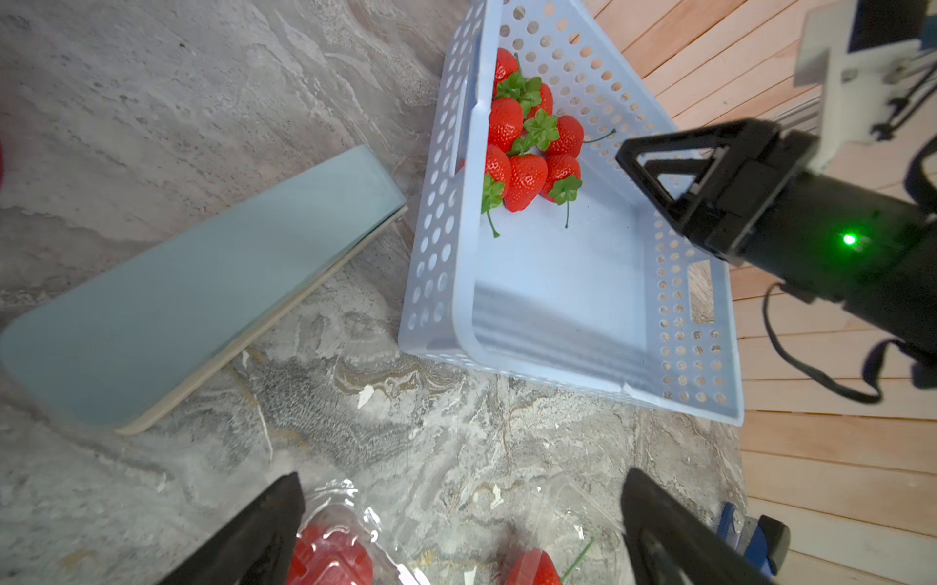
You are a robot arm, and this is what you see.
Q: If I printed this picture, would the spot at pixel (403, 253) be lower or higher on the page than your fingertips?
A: Higher
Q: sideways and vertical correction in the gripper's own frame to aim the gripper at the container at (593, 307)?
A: Right: 133 mm, down: 67 mm
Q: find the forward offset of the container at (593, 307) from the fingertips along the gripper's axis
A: 225 mm
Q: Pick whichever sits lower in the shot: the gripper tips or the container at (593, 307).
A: The gripper tips
